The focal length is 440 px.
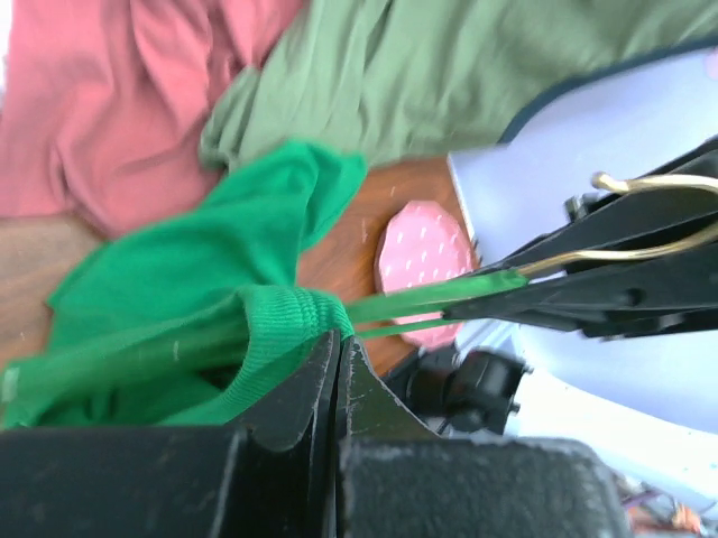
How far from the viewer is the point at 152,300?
1.096 ft

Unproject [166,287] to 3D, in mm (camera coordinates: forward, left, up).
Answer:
(343, 157, -12)

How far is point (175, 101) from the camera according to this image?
334mm

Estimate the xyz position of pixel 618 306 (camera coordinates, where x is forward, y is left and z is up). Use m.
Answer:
(0.178, -0.104, -0.014)

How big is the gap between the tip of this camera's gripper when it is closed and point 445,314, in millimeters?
76

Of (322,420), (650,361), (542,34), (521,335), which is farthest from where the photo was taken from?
(521,335)

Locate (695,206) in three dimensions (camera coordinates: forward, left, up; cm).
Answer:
(16.0, -12.2, 2.4)

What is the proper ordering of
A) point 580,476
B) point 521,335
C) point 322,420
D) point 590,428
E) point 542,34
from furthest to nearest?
point 521,335
point 542,34
point 590,428
point 322,420
point 580,476

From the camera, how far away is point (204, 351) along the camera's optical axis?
18.0 cm

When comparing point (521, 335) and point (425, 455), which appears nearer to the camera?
point (425, 455)

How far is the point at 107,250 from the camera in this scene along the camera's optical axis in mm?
320

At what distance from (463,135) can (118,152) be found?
0.378 metres

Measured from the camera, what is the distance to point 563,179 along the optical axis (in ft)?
2.114

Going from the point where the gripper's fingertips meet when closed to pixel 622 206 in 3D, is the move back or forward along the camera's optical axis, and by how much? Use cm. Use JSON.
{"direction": "forward", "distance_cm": 2.9}

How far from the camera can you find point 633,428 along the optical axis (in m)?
0.409

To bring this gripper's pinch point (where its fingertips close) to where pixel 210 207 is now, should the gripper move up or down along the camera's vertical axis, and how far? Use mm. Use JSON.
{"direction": "up", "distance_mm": 77}

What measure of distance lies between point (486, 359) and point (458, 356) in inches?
5.93

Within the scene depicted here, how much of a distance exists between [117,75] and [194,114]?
0.189ft

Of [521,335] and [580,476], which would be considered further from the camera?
[521,335]

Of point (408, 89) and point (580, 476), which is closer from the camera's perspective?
point (580, 476)

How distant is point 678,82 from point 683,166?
1.563 ft

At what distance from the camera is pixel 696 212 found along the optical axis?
0.160 m

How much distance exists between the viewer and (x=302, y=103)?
1.318 feet

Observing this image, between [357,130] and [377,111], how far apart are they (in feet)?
0.124

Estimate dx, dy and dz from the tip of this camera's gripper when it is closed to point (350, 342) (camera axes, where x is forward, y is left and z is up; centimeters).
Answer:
(-1.5, -0.3, 0.3)

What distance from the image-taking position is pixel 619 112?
0.568 metres

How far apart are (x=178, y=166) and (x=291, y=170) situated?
96 millimetres
